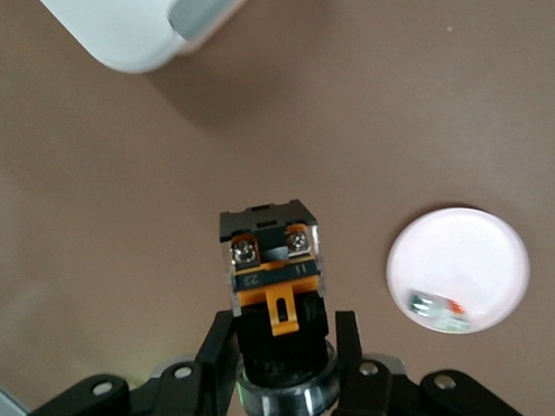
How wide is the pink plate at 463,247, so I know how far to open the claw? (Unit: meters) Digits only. 0.196
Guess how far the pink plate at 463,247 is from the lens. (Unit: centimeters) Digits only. 60.5
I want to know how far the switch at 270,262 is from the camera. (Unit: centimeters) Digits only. 13.5
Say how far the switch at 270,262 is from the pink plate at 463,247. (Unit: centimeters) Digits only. 52.5
